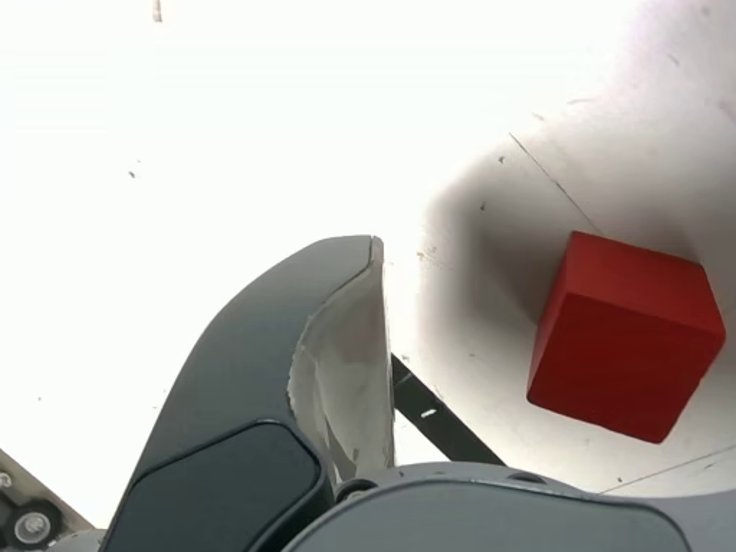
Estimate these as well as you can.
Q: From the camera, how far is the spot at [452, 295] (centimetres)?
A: Maybe 20.2 centimetres.
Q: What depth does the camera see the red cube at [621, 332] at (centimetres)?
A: That's 14.3 centimetres.
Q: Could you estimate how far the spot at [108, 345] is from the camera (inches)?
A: Roughly 11.1 inches.
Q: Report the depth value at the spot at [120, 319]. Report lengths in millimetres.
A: Roughly 269 millimetres from the viewpoint.
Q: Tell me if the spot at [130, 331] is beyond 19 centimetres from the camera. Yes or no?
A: Yes
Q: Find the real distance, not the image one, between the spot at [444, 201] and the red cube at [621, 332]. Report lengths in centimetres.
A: About 7.1 centimetres, straight-line.
